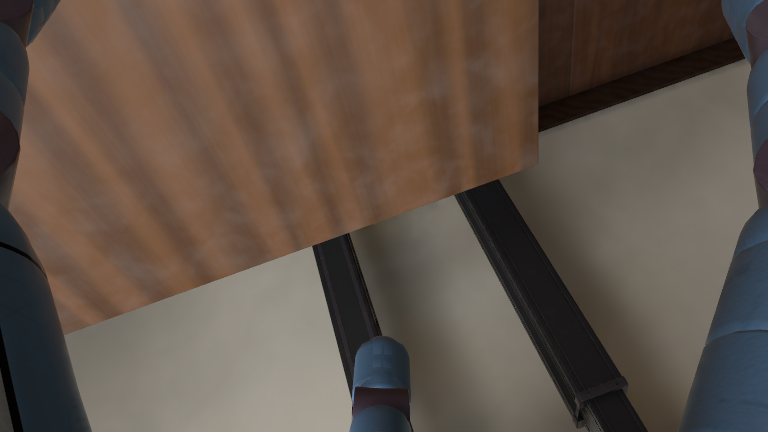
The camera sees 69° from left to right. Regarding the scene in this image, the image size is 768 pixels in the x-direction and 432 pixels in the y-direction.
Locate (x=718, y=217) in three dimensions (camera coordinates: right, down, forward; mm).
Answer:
(777, 3, 1304)

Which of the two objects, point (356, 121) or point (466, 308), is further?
point (466, 308)

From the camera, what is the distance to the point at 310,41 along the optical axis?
41.3 centimetres

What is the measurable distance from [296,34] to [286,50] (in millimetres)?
14

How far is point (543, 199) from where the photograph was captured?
144.2cm

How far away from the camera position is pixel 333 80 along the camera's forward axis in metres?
0.441

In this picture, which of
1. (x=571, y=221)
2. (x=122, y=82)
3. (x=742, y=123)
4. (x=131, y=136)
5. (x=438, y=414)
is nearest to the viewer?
(x=122, y=82)

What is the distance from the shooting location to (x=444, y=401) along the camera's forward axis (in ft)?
3.798

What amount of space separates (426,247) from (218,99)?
1036 mm

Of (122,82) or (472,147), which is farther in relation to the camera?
(472,147)

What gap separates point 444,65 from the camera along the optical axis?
0.460 m

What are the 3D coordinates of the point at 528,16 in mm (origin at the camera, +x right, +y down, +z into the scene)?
(116, -160, 449)

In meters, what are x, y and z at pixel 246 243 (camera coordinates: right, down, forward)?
(-0.133, 0.027, 0.542)

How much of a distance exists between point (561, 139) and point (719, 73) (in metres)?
0.504

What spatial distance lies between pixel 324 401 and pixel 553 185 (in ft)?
2.584

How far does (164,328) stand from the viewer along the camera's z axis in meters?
1.425

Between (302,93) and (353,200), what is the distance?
0.133m

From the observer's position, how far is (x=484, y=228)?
1146 mm

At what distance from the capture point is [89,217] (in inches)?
18.46

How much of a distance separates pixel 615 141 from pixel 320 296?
0.890 metres

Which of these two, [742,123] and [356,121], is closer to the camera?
[356,121]

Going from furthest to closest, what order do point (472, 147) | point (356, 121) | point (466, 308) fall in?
1. point (466, 308)
2. point (472, 147)
3. point (356, 121)

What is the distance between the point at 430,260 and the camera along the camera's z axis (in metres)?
1.392
